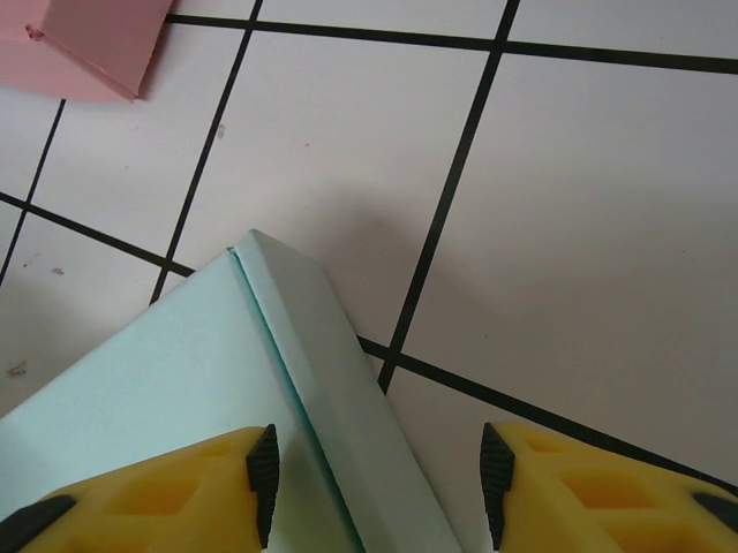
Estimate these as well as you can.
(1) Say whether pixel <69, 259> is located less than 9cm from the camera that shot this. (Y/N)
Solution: N
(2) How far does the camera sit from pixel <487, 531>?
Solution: About 12.1cm
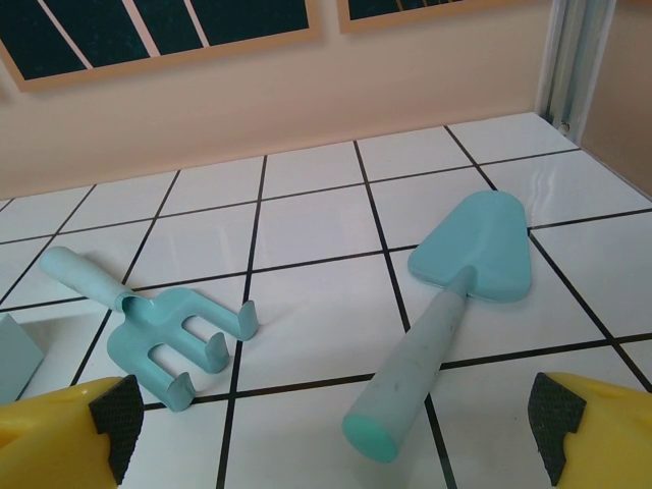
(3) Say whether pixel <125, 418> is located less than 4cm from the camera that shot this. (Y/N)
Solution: N
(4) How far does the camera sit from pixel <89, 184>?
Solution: About 49.3cm
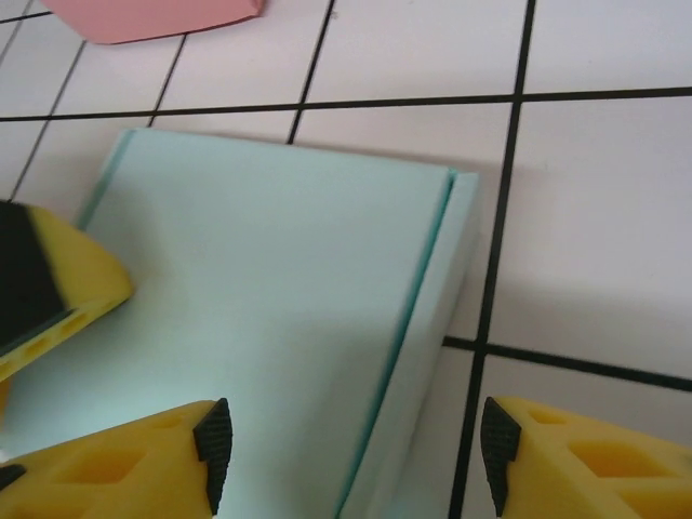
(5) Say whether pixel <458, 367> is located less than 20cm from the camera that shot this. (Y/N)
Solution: Y
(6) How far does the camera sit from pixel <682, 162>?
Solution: About 14.0cm
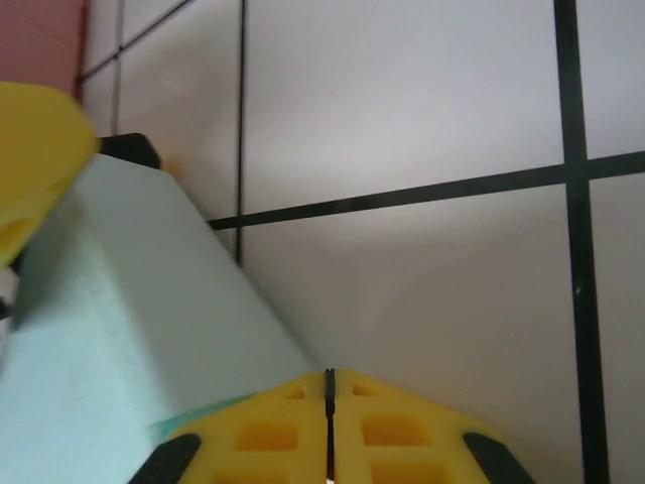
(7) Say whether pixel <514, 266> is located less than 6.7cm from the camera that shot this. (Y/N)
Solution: N
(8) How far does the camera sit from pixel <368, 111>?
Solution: About 10.9cm
